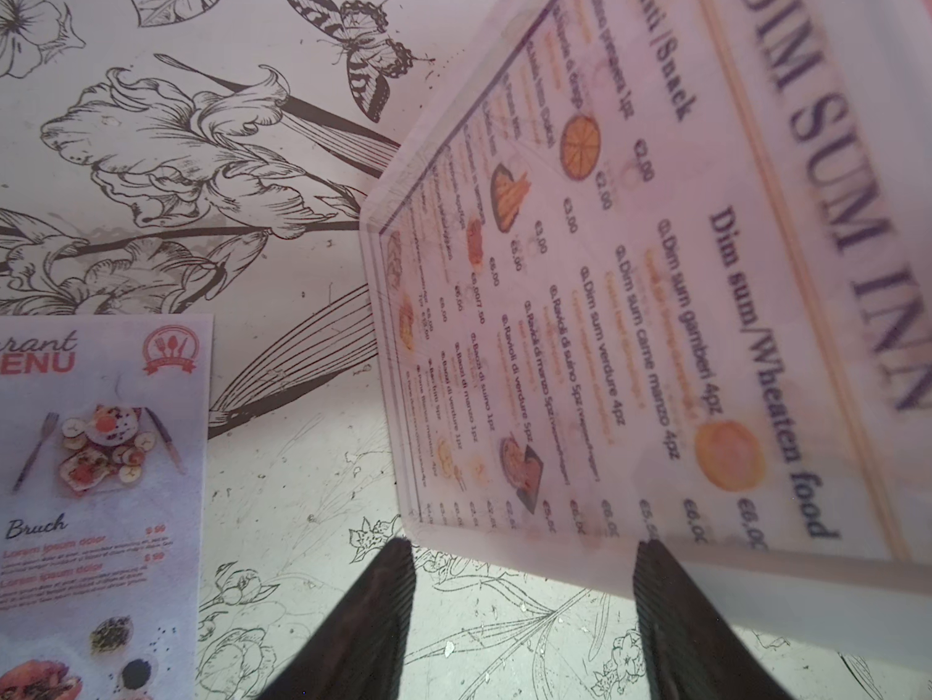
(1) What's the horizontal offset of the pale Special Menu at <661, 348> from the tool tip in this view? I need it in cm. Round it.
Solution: 3 to the right
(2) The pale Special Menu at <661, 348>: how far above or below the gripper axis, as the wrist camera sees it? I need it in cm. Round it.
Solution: 4 up
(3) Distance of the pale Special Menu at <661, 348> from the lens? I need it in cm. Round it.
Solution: 10
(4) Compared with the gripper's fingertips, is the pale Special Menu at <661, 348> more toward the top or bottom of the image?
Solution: top
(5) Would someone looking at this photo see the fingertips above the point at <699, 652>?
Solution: yes
